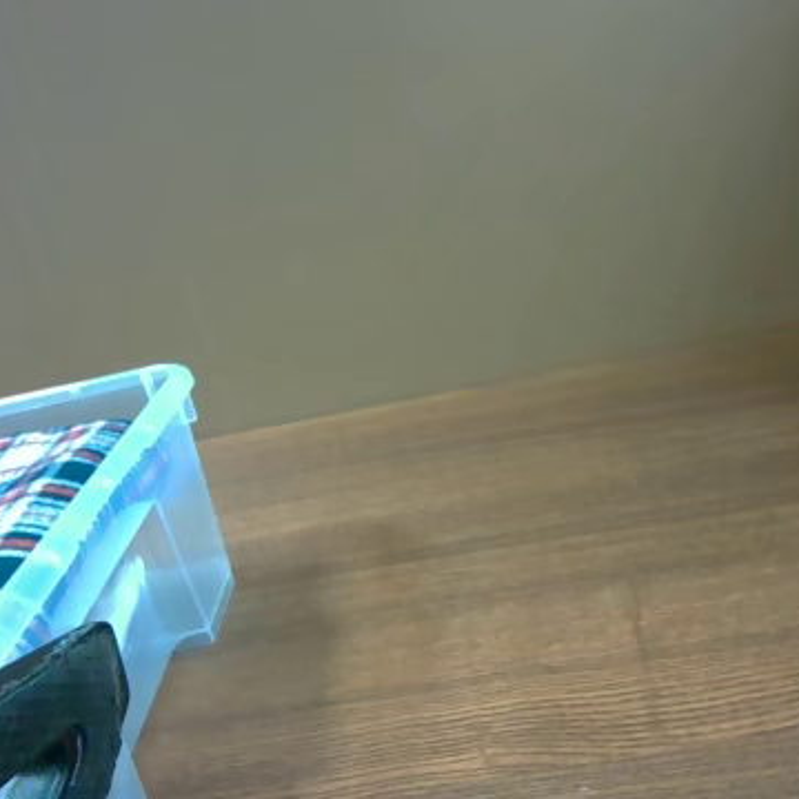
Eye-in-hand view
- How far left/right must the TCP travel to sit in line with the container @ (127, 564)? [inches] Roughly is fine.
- 6 in to the left
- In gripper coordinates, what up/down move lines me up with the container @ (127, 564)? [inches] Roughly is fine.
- 5 in down
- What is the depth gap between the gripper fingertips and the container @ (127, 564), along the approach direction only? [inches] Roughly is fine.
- 7 in
